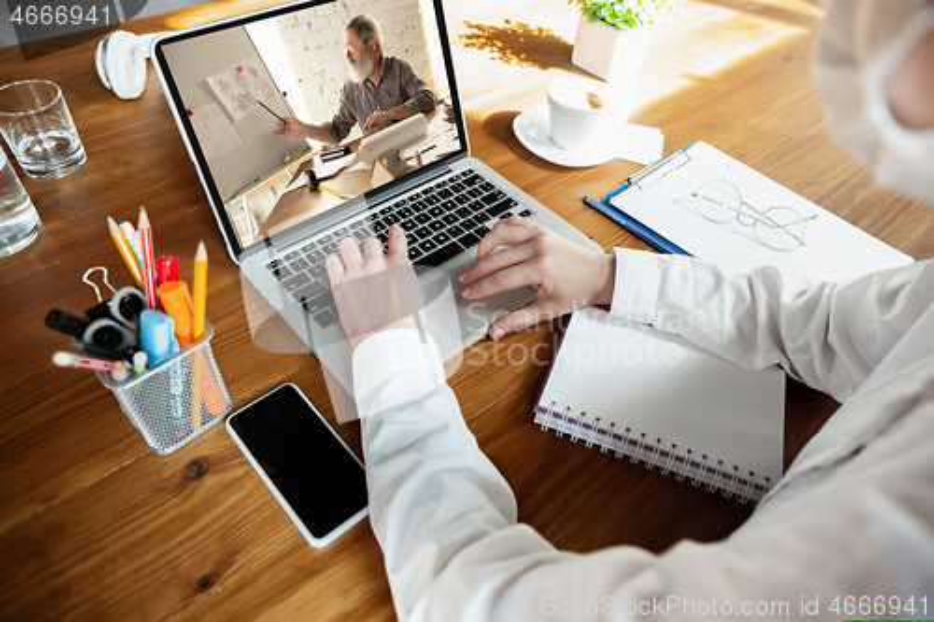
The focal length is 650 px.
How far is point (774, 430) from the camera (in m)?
0.51
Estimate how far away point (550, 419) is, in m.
0.53
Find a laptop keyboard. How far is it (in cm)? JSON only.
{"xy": [421, 225], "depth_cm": 66.1}
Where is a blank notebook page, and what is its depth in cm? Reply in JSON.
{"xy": [667, 393], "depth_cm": 53.5}
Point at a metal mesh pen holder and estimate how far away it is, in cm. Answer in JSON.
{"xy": [174, 396], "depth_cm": 47.4}
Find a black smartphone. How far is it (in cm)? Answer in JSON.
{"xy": [301, 464], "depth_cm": 49.3}
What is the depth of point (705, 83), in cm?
97.5
